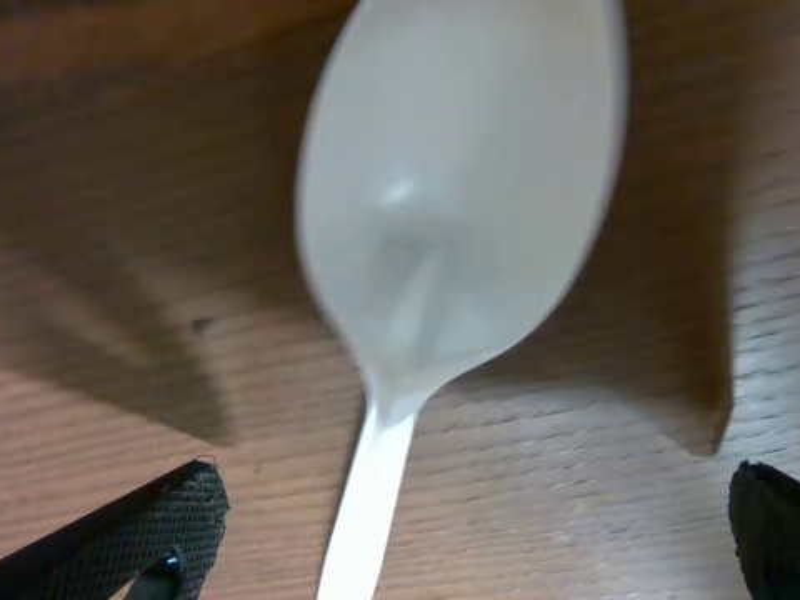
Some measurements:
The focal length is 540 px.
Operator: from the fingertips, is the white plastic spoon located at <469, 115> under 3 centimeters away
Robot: No.
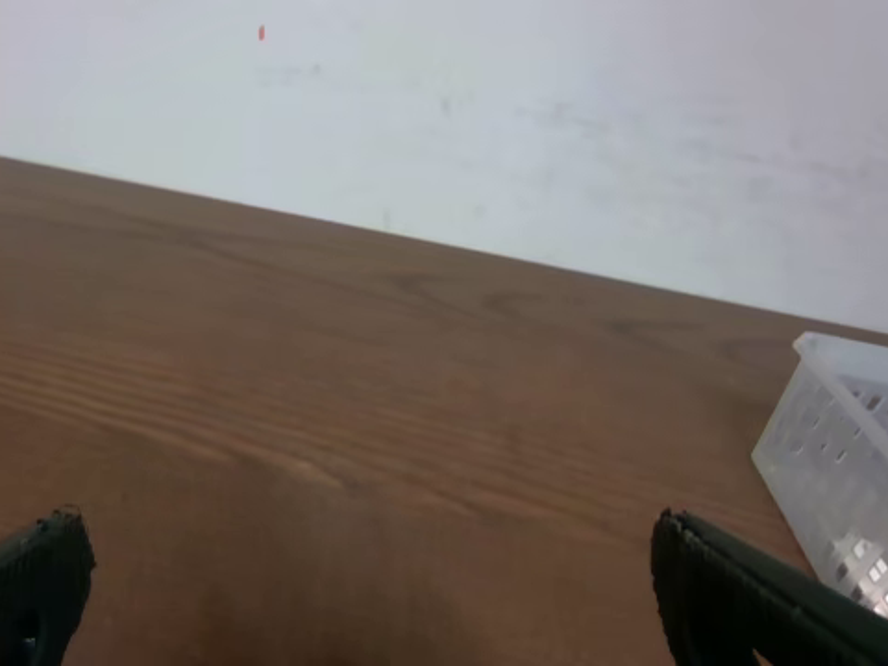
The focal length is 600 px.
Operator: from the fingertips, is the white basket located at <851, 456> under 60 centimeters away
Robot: Yes.
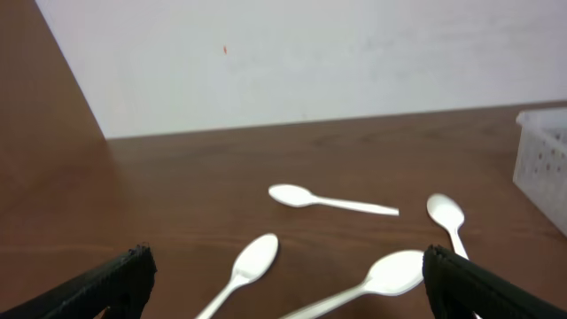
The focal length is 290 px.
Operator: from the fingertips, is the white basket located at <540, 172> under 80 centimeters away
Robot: Yes.
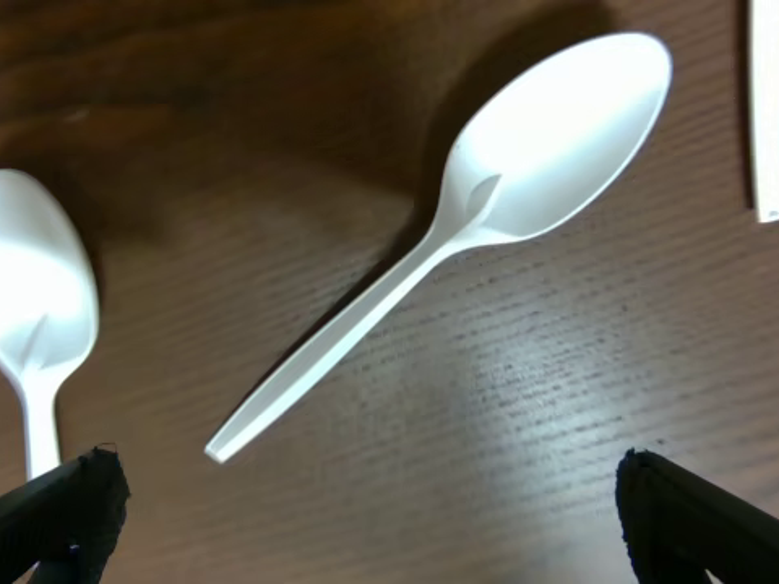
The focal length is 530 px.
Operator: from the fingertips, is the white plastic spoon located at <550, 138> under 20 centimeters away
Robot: Yes.
